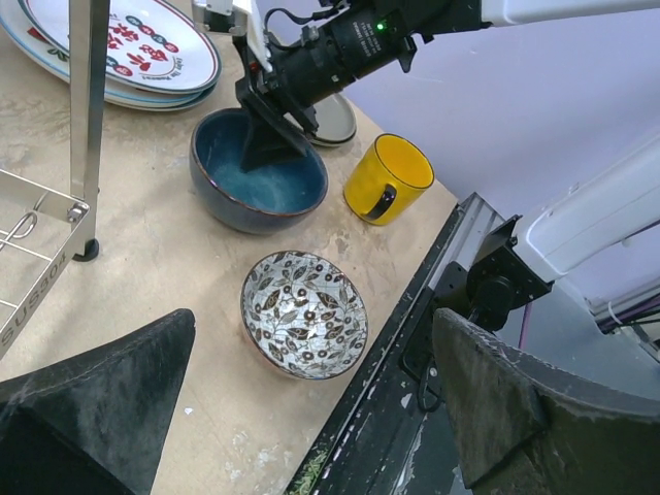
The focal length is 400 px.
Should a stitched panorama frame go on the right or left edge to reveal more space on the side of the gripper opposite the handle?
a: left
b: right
a
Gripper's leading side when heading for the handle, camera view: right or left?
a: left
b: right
b
